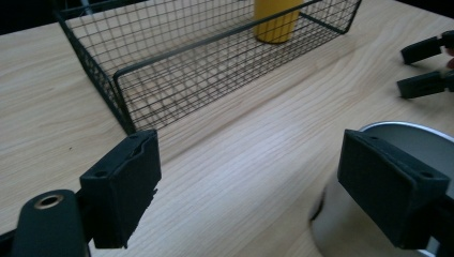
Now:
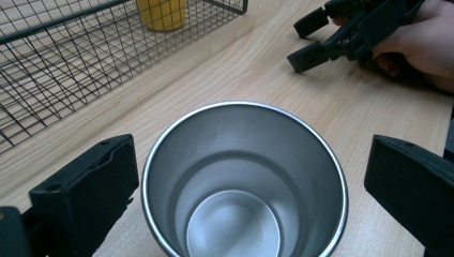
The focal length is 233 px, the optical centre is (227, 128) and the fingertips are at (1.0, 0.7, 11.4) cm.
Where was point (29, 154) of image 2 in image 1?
[177, 134]
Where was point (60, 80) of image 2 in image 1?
[191, 76]
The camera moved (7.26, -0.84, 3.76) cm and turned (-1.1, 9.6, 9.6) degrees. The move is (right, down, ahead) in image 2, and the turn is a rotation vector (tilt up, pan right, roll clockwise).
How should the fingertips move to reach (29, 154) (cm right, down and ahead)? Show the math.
Match in image 1: (177, 134)
Lens distortion: small
With the camera's turn undone = (177, 134) rotated by (1.1, -9.6, -9.6) degrees = (136, 142)
Parallax in x = 136 - 29 = 107 px
Pixels from centre = 136 - 227 = -91 px
Depth = (focal length * move right - pixels from centre * move ahead) / parallax = (233 * 7.26 - (-91) * 3.76) / 107 = (1691.58 - (-342.16)) / 107 = 2033.74 / 107 = 19.0 cm
Right of the camera ~ -16.3 cm
Down from the camera ~ 2.1 cm
Offset = (right, down, depth) - fingertips = (-16.3, 2.1, 19.0) - (1.0, 0.7, 11.4) = (-17.3, 1.4, 7.6) cm
Between the fingers? no
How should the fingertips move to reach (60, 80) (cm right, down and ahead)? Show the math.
Match in image 1: (191, 76)
Lens distortion: small
With the camera's turn undone = (191, 76) rotated by (1.1, -9.6, -9.6) degrees = (140, 79)
Parallax in x = 140 - 60 = 80 px
Pixels from centre = 140 - 227 = -87 px
Depth = (focal length * move right - pixels from centre * move ahead) / parallax = (233 * 7.26 - (-87) * 3.76) / 80 = (1691.58 - (-327.12)) / 80 = 2018.7 / 80 = 25.2 cm
Right of the camera = (x - centre x) * depth / focal length = (60 - 227) * 25.2 / 233 = -18.1 cm
Down from the camera = (y - centre y) * depth / focal length = (80 - 128) * 25.2 / 233 = -5.2 cm
Offset = (right, down, depth) - fingertips = (-18.1, -5.2, 25.2) - (1.0, 0.7, 11.4) = (-19.1, -5.9, 13.8) cm
Between the fingers? no
